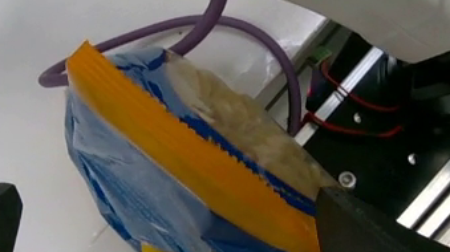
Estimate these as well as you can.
Along the gripper's pointing direction, how far is the fingertip plane from the blue bag at (177, 163)?
0.4 in
